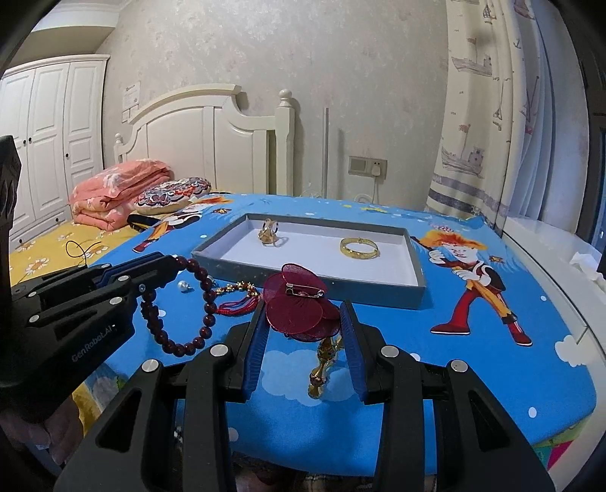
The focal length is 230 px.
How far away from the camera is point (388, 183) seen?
98.9cm

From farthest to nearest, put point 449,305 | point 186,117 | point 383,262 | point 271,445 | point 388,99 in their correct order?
point 186,117, point 388,99, point 383,262, point 449,305, point 271,445

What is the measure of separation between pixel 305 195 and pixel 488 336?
103.0cm

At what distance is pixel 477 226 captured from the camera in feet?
1.60

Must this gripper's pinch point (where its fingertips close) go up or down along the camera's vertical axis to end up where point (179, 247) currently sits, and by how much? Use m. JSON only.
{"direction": "up", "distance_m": 0.041}

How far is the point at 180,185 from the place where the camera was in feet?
2.90

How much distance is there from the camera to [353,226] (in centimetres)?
38.7

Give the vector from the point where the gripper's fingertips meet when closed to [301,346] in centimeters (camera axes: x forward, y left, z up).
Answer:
(6.9, 0.4, -5.1)

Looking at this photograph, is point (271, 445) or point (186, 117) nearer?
point (271, 445)

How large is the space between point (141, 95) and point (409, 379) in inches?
79.27

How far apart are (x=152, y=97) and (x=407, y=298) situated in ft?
6.04

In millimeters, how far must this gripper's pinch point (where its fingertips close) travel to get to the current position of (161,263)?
100

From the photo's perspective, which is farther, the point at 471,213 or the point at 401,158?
the point at 401,158

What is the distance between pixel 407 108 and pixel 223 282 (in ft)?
3.32

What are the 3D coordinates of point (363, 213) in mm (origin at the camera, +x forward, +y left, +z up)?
(533, -138, 86)

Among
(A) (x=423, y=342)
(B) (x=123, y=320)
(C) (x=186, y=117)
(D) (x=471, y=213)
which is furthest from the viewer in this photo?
(C) (x=186, y=117)

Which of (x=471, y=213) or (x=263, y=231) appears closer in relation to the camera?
(x=263, y=231)

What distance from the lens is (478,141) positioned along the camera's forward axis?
53.1 cm

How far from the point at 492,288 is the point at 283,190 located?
0.97 meters

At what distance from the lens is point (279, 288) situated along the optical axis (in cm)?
11.9

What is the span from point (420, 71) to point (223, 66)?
39.53 inches

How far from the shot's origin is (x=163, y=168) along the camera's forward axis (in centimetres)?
120.9

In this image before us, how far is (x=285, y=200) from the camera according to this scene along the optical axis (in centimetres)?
60.3

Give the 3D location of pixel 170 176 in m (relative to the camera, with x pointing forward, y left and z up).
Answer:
(1.264, 0.855, 0.467)

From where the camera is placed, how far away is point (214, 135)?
1072mm

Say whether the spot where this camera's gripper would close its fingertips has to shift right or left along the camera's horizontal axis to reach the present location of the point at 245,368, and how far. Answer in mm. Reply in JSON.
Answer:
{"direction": "left", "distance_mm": 21}

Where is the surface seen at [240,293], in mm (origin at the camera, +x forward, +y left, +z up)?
(265, 75, -51)
